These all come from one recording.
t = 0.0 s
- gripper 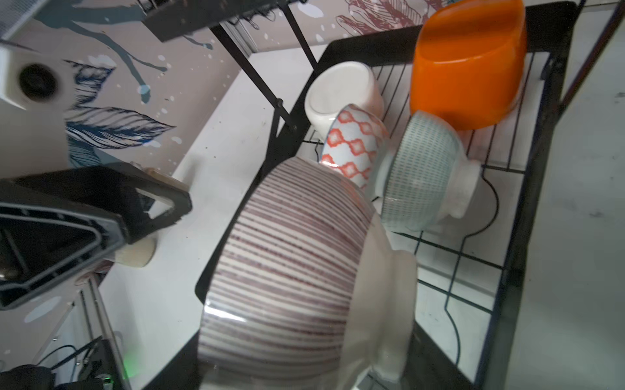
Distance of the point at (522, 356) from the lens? 134 mm.
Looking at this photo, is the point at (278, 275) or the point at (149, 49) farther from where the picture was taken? The point at (149, 49).
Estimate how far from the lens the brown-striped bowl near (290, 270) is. 67 mm.
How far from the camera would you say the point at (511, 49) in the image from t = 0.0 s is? 185 mm.
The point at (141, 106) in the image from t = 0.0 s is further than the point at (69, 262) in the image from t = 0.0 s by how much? 425 mm.
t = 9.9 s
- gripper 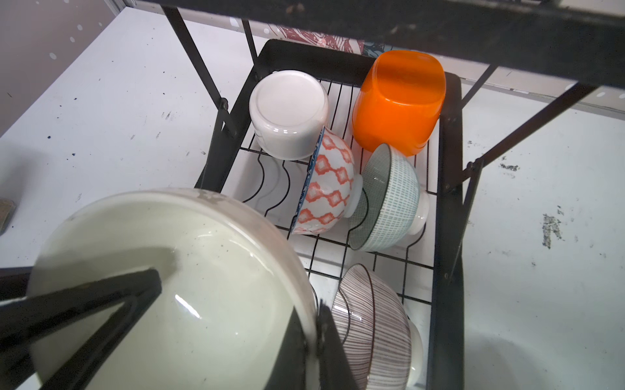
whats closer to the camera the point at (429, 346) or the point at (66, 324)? The point at (66, 324).
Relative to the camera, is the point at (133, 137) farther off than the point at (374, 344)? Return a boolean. True
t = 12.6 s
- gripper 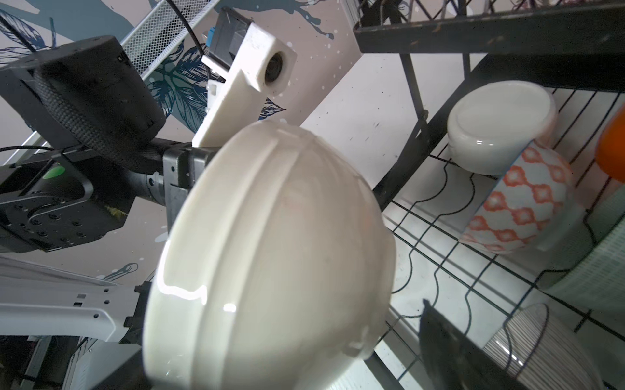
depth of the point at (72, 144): 156 mm.
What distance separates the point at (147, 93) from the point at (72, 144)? 61 mm.
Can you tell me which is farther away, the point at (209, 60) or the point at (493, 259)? The point at (493, 259).
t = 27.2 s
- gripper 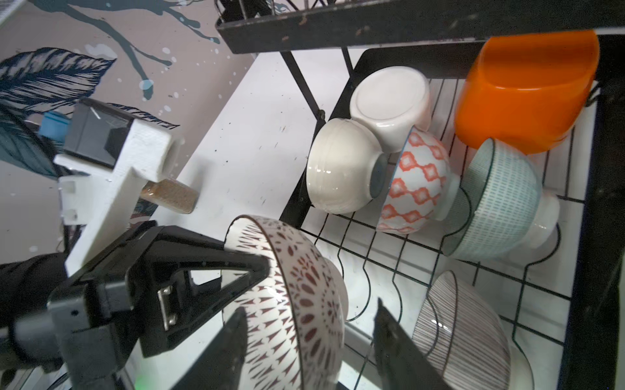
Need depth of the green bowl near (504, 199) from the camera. 162 mm.
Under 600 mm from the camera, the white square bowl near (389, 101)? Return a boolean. True
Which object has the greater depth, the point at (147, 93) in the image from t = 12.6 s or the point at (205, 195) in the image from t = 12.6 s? The point at (147, 93) in the image from t = 12.6 s.
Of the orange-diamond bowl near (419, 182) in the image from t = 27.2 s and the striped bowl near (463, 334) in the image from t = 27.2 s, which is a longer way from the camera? The orange-diamond bowl.
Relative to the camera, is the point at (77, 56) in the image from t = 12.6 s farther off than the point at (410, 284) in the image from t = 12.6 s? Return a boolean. False
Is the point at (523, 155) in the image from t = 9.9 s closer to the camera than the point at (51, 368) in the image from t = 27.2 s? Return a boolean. False
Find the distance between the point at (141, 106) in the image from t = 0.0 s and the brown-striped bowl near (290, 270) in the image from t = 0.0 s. 679 mm.
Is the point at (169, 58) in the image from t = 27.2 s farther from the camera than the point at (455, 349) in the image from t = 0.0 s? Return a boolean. True
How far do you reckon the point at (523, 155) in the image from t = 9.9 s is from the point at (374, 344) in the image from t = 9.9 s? 371 mm.
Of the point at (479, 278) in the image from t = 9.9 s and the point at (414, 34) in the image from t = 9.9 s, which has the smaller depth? The point at (414, 34) in the image from t = 9.9 s.
